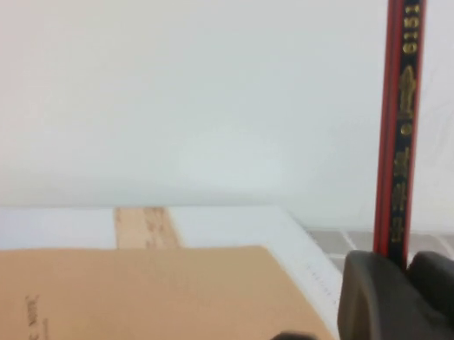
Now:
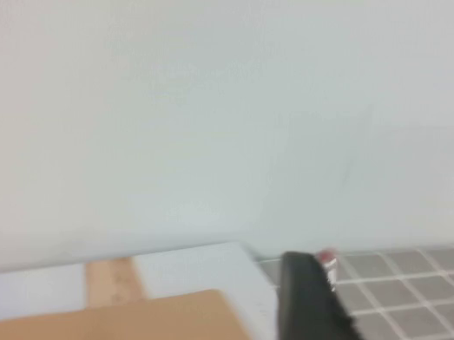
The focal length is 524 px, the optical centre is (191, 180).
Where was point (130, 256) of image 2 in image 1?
[163, 206]
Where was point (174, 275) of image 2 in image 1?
[214, 228]
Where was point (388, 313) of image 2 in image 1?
hidden
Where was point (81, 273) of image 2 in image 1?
[111, 216]
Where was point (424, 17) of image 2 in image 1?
out of view
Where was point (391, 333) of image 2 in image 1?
hidden
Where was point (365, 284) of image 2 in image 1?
hidden
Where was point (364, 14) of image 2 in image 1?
out of view
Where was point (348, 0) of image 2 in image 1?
out of view
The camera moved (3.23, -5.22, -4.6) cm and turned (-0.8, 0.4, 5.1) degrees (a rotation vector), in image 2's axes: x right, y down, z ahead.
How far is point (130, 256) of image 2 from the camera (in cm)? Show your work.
In image 1: (163, 206)
Lens distortion: small
Without the rotation = (163, 206) rotated by (0.8, -0.4, -5.1) degrees = (161, 201)
Parallax in y = 201 − 256 = -55 px
Pixels from centre = 201 − 180 = 21 px
Depth = (focal length × move down − pixels from centre × move ahead) ÷ parallax = (524 × (-5.22) − 21 × (-4.6)) ÷ (-55) = (-2735.28 − (-96.6)) ÷ (-55) = -2638.68 ÷ (-55) = 48.0 cm
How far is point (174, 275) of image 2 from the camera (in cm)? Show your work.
In image 1: (214, 228)
Lens distortion: small
Without the rotation = (214, 228) rotated by (0.8, -0.4, -5.1) degrees = (214, 219)
Parallax in y = 219 − 275 = -56 px
Pixels from centre = 219 − 180 = 39 px
Depth = (focal length × move down − pixels from centre × move ahead) ÷ parallax = (524 × (-5.22) − 39 × (-4.6)) ÷ (-56) = (-2735.28 − (-179.4)) ÷ (-56) = -2555.88 ÷ (-56) = 45.6 cm
